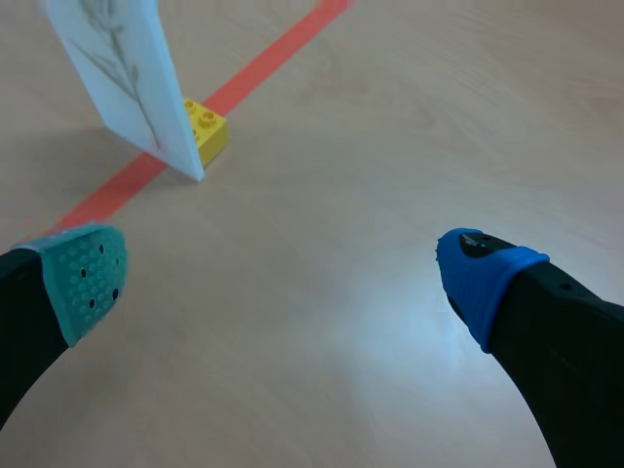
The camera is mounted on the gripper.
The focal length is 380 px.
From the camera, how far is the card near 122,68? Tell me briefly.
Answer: Roughly 18.1 cm from the viewpoint.
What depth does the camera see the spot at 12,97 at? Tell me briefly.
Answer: Close to 25.7 cm.
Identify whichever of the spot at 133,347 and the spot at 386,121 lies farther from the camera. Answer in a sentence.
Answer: It would be the spot at 386,121.
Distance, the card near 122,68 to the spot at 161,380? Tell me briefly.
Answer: Best guess: 15.3 cm.
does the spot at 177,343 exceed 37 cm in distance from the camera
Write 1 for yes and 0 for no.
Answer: 0
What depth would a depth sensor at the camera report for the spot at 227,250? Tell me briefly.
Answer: About 22.0 cm.
